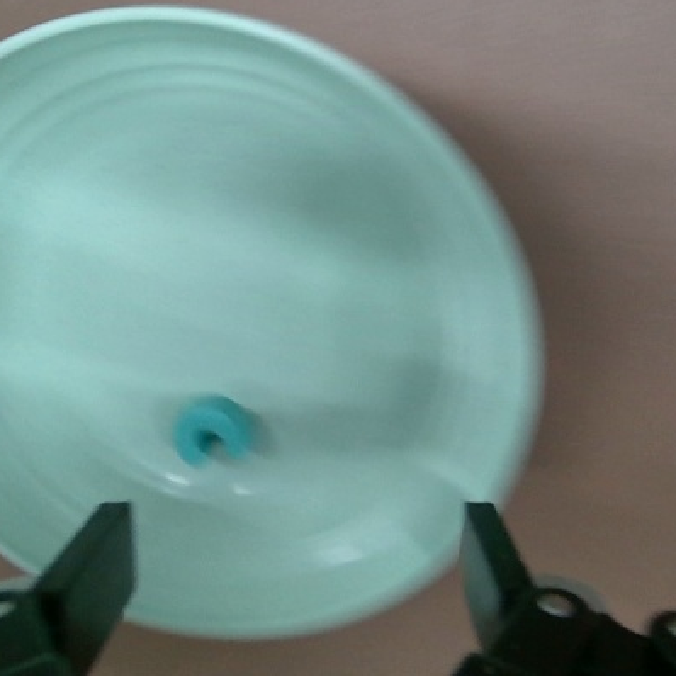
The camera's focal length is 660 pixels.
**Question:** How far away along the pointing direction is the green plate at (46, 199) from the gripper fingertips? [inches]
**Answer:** 1.6 inches

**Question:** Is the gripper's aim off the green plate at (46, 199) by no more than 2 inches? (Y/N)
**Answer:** N

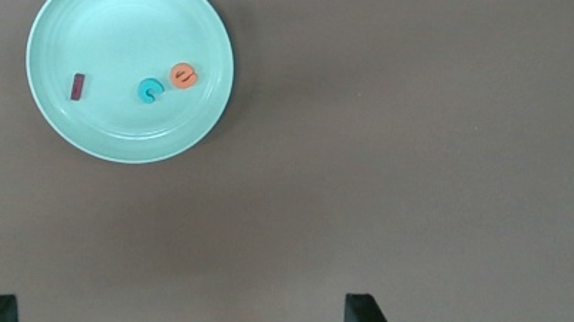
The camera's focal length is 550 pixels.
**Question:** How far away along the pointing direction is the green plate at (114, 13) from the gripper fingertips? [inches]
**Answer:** 14.8 inches

